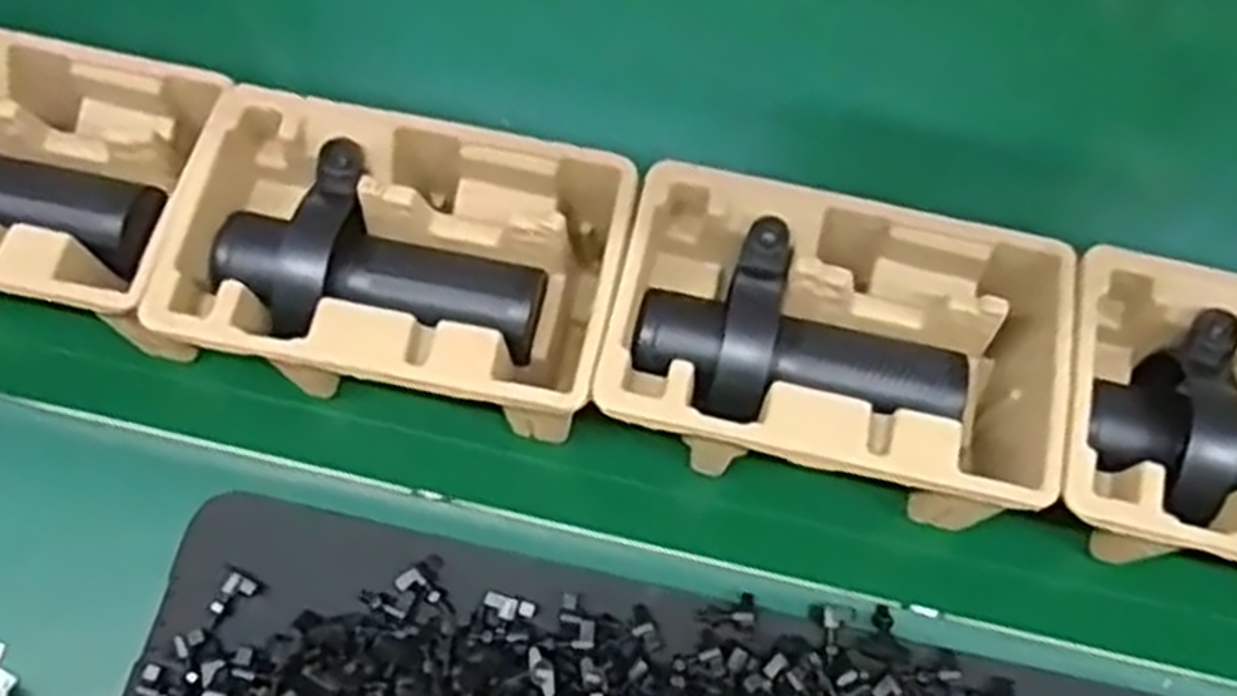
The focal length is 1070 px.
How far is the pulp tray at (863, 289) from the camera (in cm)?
57.2
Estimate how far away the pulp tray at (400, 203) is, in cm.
57.8
